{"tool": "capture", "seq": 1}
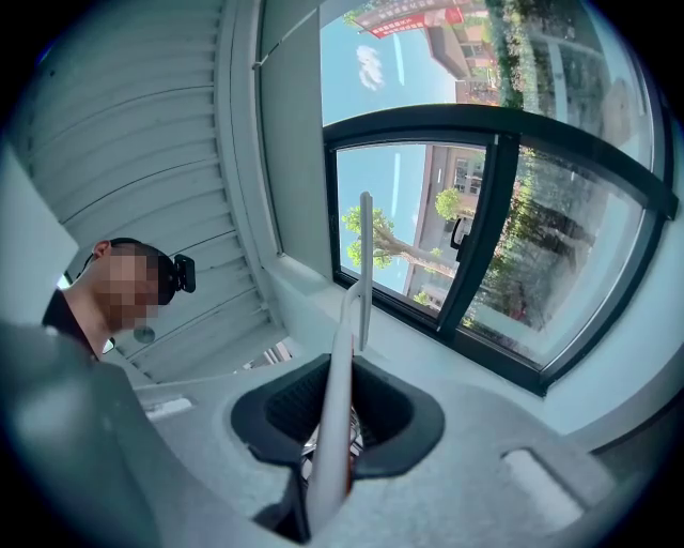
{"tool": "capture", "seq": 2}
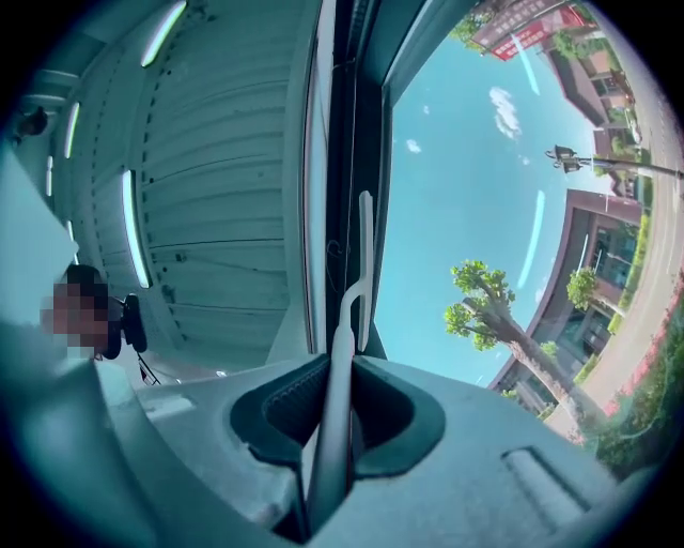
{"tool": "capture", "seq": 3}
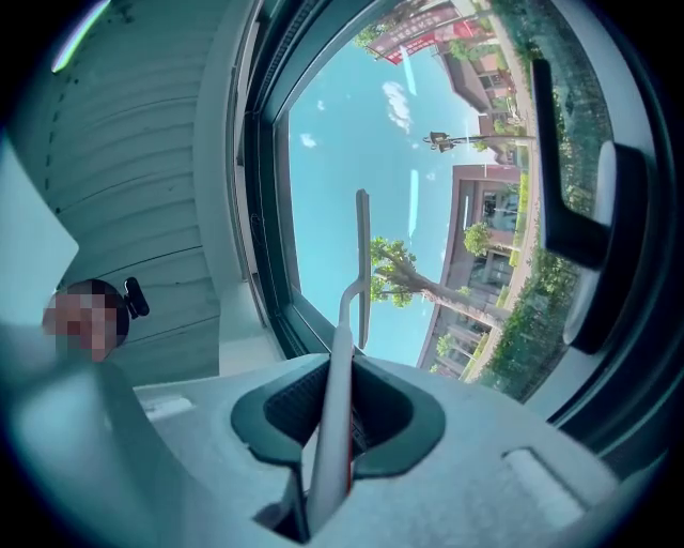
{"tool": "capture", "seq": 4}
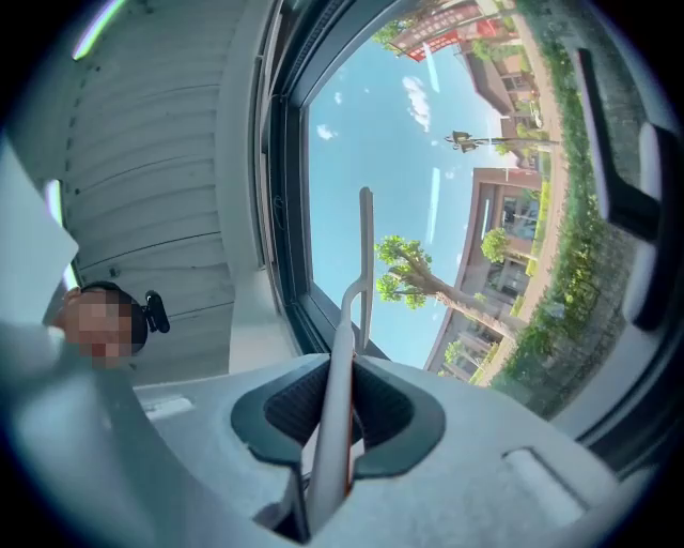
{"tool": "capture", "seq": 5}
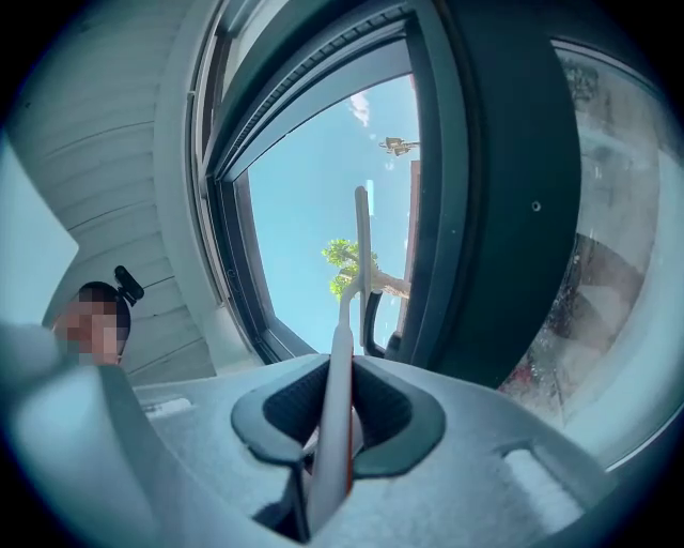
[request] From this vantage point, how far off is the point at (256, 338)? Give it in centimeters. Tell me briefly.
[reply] Approximately 73.5 cm.
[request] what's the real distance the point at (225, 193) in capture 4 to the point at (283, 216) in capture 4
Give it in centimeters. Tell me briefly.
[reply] Straight line: 99.5 cm.
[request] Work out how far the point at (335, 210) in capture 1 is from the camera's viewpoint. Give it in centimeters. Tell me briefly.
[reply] Roughly 89.1 cm.
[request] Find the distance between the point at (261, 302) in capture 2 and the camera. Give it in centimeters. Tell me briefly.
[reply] Estimated at 149.4 cm.
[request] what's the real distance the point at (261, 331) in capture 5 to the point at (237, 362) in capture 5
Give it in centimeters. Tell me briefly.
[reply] I get 19.8 cm.
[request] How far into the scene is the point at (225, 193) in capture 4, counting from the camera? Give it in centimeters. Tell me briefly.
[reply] Somewhere near 101.9 cm.
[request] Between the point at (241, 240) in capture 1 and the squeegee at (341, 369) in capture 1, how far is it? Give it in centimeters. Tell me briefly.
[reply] Somewhere around 168.2 cm.
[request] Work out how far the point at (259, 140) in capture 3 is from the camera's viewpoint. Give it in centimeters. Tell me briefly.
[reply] It's roughly 40.3 cm from the lens.
